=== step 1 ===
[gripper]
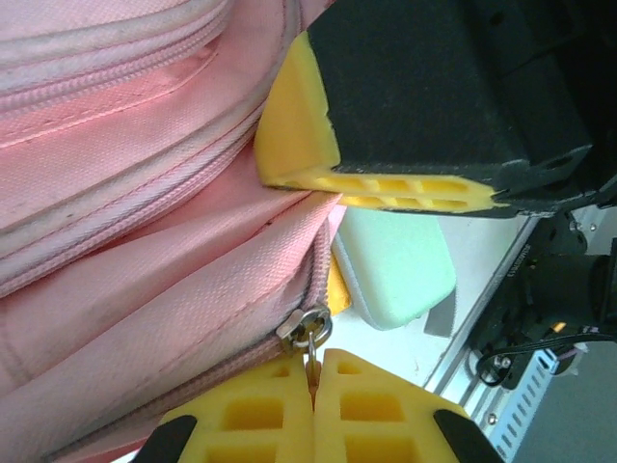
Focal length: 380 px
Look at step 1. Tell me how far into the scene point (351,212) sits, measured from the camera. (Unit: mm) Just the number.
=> 229
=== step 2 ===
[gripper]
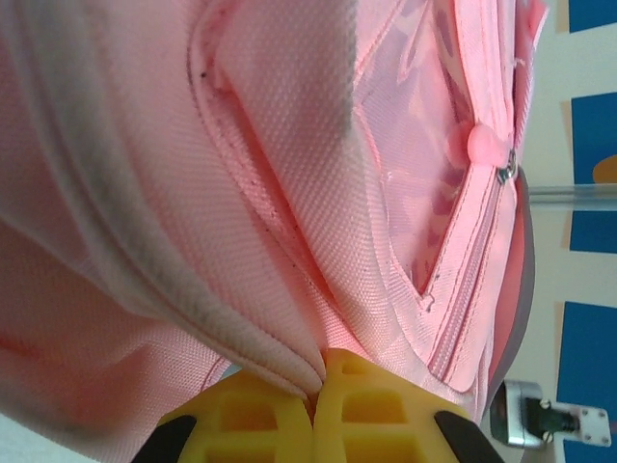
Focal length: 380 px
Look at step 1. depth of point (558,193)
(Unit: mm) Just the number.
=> 81
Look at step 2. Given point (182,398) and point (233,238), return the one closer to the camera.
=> point (233,238)
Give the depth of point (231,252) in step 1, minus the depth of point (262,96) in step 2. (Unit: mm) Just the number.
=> 28
